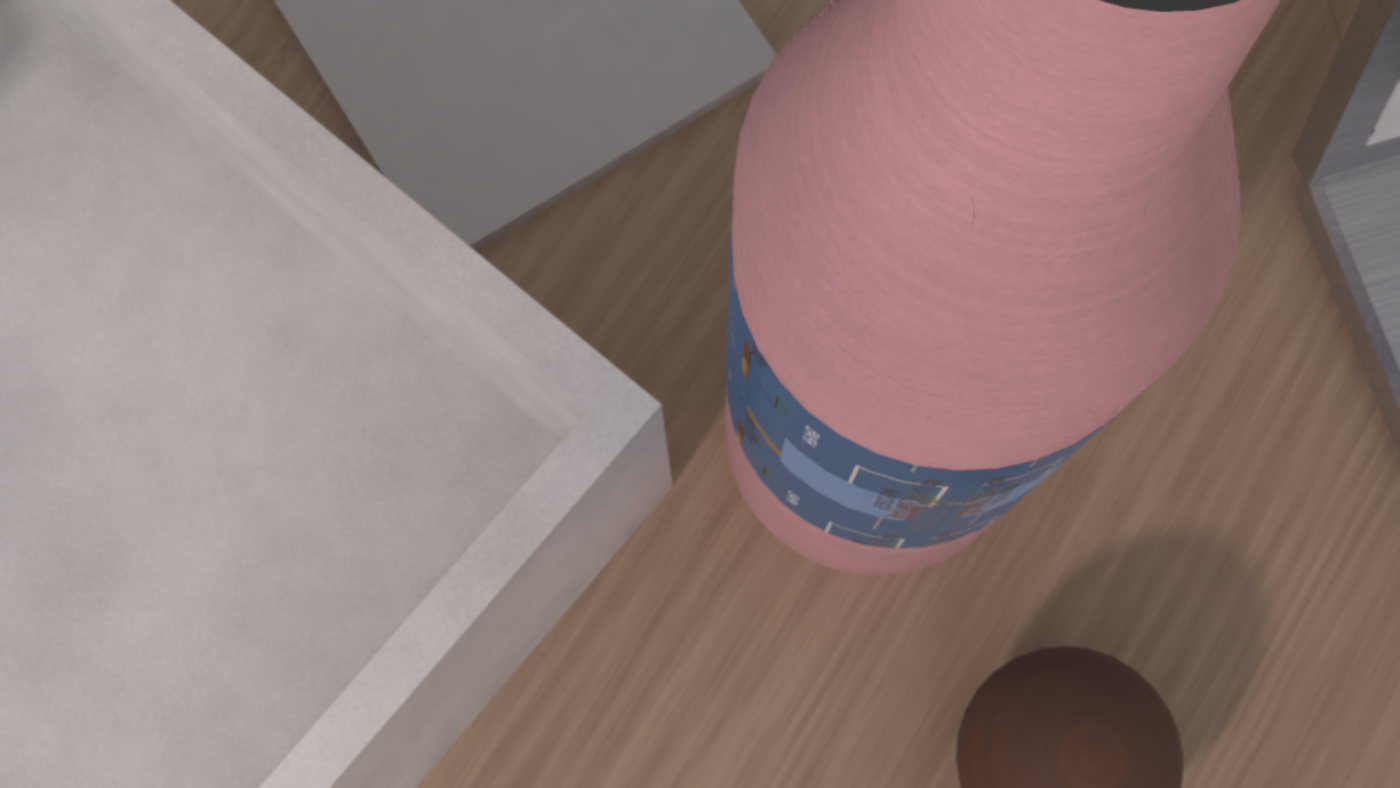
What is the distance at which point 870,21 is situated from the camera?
0.161 m

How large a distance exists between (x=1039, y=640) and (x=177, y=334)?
182 millimetres

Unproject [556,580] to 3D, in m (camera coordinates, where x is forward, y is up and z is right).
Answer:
(0.284, -0.032, -0.025)

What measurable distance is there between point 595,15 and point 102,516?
143 millimetres

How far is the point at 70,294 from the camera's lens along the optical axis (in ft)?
1.091

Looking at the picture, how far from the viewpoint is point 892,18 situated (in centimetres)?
15.2

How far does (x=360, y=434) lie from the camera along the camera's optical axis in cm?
32.5

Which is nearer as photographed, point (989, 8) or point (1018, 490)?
point (989, 8)

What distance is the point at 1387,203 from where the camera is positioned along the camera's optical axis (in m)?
0.325

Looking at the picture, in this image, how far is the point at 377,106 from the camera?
0.340 m

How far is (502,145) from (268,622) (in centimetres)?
10.7

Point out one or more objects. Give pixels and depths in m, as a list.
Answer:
- ball (1068,726): 0.277 m

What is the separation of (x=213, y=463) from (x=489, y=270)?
9.8 centimetres

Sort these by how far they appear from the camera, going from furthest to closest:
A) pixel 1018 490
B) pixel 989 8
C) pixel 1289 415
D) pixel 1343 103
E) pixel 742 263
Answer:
pixel 1289 415
pixel 1343 103
pixel 1018 490
pixel 742 263
pixel 989 8

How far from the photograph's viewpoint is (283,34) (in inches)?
13.71

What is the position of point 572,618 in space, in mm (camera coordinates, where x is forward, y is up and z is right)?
(320, -44, -25)

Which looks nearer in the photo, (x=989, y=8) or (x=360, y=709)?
(x=989, y=8)

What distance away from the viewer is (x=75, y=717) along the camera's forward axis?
0.313 meters
